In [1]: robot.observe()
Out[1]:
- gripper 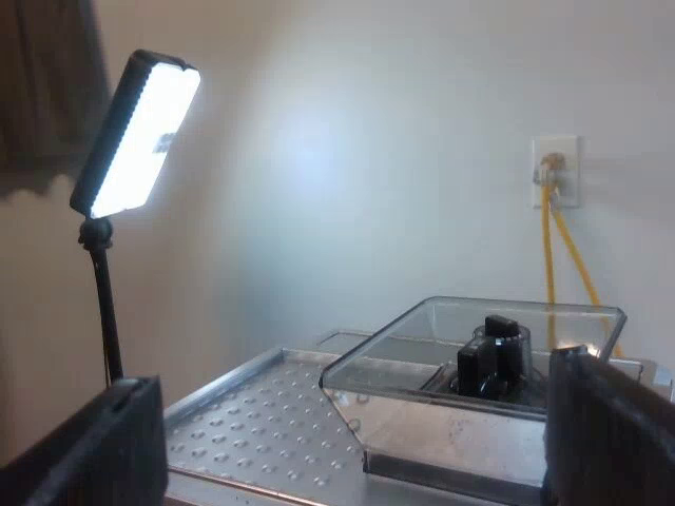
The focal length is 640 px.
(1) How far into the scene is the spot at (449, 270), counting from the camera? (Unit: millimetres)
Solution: ~1206mm
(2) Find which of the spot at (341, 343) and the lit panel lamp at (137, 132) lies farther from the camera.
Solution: the lit panel lamp at (137, 132)
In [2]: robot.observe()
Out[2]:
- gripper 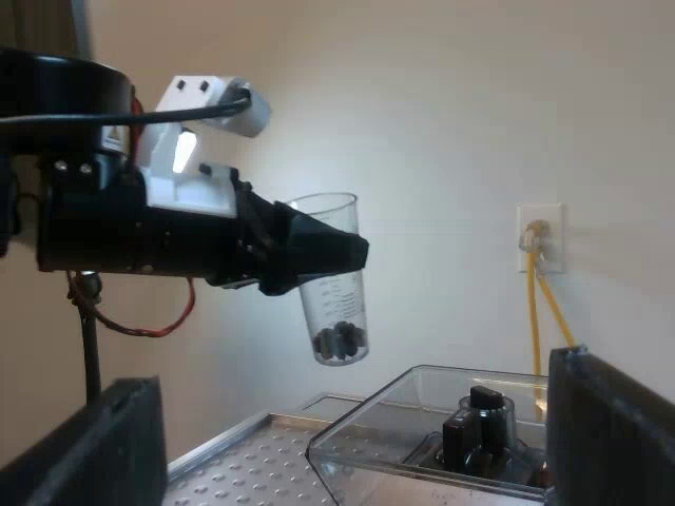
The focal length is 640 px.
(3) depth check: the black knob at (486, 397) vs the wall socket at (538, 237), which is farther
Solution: the wall socket
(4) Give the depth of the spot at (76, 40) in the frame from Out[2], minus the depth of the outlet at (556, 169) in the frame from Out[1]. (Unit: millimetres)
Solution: 468mm
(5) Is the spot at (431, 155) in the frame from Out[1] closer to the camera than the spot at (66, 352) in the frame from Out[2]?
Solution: yes
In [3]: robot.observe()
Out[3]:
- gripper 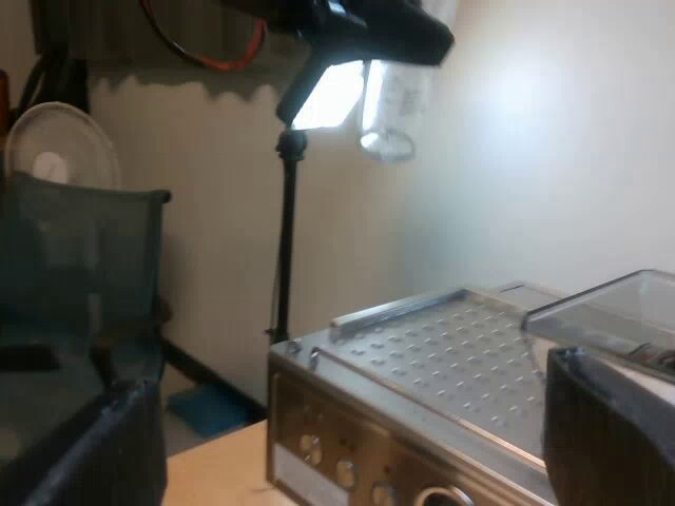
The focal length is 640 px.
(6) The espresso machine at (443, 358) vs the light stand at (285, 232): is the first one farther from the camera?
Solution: no
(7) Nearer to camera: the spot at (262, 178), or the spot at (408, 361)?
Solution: the spot at (408, 361)
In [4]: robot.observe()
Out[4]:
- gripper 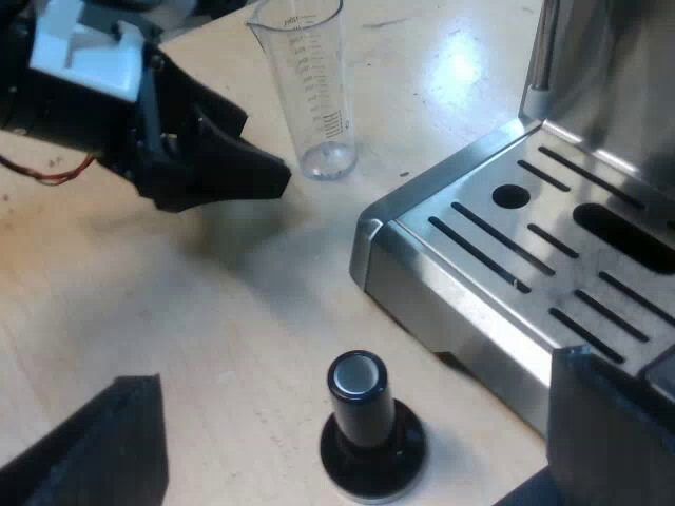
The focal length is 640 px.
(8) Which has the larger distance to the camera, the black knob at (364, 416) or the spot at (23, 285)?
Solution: the spot at (23, 285)
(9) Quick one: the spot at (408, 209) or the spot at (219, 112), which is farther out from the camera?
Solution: the spot at (219, 112)
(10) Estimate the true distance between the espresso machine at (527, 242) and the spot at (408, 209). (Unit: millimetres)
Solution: ~63mm
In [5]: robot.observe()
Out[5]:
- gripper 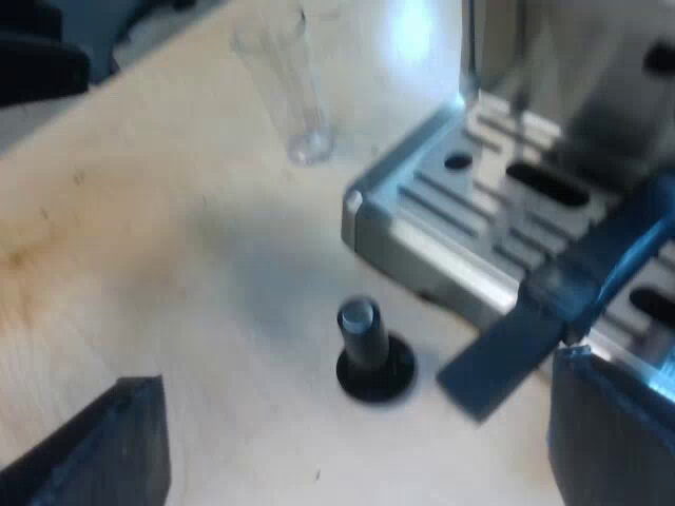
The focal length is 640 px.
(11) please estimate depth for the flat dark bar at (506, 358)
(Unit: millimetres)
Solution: ~223mm
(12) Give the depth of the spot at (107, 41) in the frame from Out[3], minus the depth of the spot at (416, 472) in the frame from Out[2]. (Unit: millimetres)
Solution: 2140mm
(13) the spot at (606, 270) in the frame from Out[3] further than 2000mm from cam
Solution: no
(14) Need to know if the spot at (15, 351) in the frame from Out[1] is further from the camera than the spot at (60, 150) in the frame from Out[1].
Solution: yes
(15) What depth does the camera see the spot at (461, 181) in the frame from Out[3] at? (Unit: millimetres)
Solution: ~1360mm
